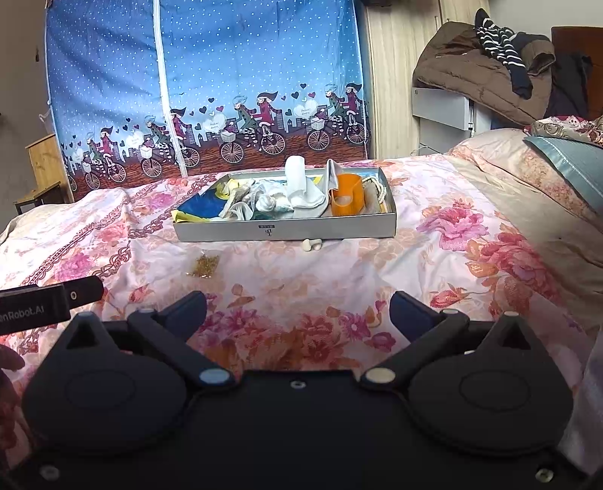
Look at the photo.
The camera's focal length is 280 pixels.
**the depth at the point at (410,101), in centimeters?**
111

**Please identify which of the point at (314,135) and the point at (487,92) is nearest the camera.**
point at (487,92)

**camera distance: the point at (429,153) less than the point at (291,225)? (Y/N)**
N

**From the camera, how far is the point at (150,378), in centimeters?**
5

**What is the distance between the point at (150,378) and the point at (487,92), measured point to point, in centimeters?**
99

**How far away from the viewer does the point at (495,304) sit, in centimeters?**
23

**What is the distance between the point at (410,101) and the point at (429,153), measured point to point, in centimeters?**
26

